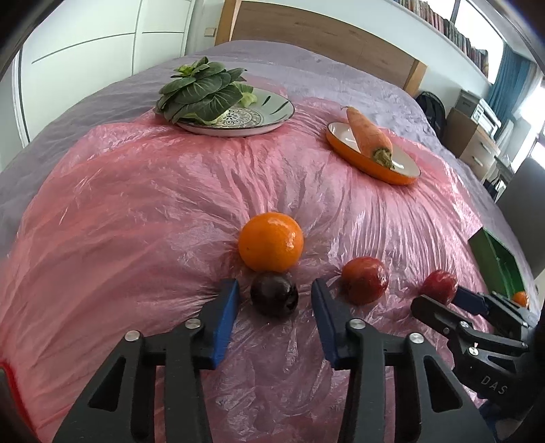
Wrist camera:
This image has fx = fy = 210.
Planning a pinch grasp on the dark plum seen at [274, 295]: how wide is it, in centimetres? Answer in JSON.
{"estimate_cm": 2.6}
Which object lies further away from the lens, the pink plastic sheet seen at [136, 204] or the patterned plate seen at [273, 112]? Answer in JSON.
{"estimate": "patterned plate"}
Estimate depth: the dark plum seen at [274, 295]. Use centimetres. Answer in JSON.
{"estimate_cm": 10.3}
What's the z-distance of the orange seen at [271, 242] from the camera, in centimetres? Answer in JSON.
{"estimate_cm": 11.6}
